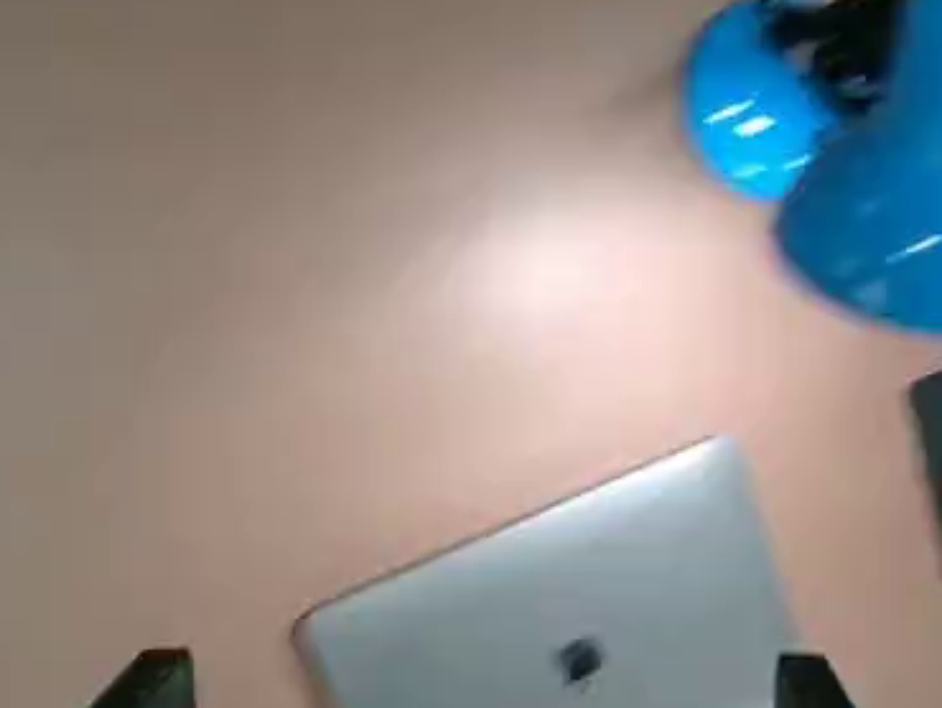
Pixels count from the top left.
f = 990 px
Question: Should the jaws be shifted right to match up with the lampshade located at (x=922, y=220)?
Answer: Yes.

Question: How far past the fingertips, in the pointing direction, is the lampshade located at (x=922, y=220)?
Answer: Estimated 7.9 in.

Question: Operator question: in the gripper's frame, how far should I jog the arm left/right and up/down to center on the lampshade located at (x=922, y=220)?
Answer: The gripper should go 5.4 in right and 2.8 in up.

